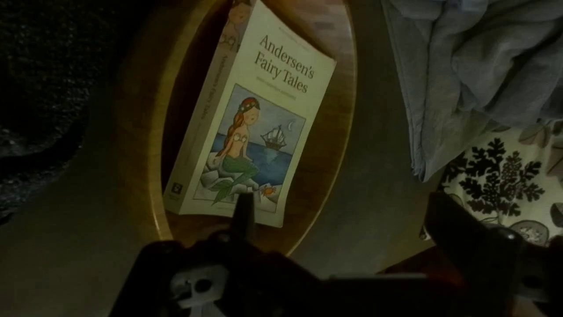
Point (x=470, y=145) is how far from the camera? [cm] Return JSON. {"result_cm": 66.3}
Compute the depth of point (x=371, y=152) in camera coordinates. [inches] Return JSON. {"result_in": 19.9}
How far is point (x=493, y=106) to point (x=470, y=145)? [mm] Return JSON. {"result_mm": 114}
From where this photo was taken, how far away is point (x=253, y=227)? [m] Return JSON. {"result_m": 0.132}
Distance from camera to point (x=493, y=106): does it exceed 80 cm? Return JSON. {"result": false}
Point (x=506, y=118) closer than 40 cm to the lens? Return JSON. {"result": false}
